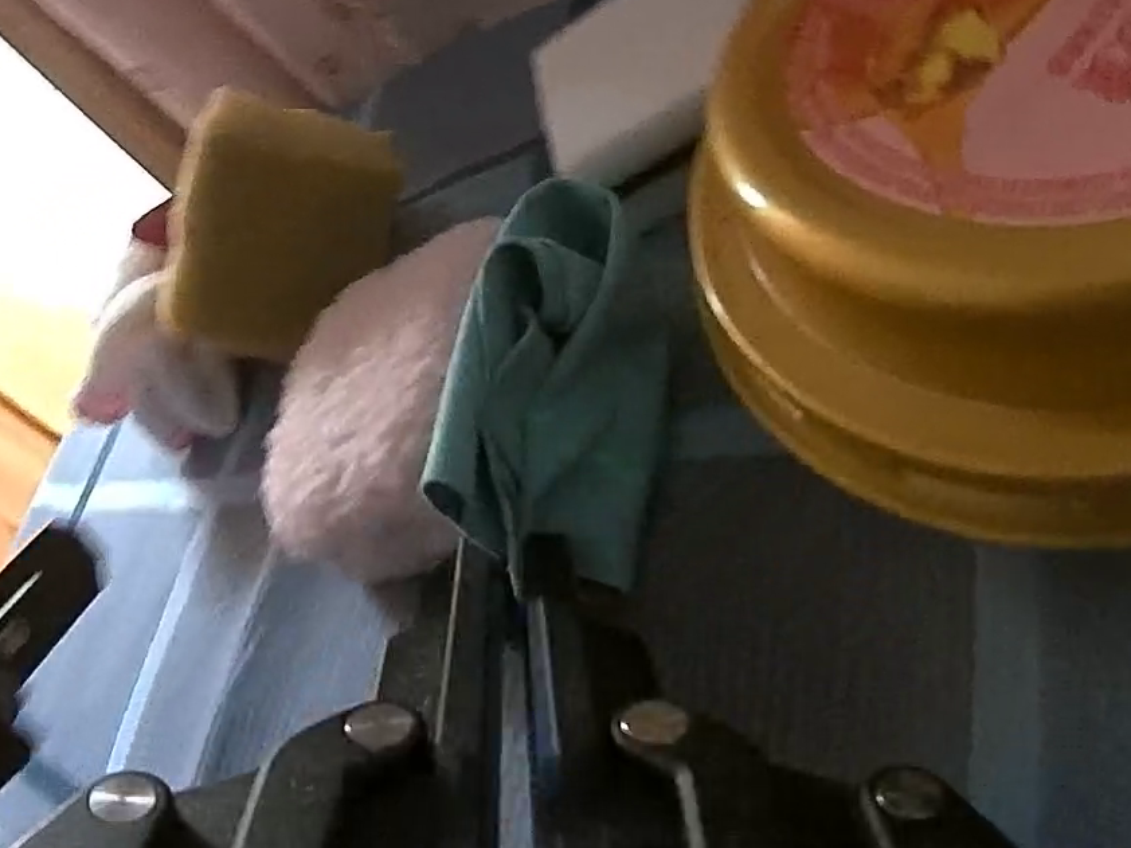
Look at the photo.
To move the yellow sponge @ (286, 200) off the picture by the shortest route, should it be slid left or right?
Left.
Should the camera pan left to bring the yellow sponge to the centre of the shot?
Yes.
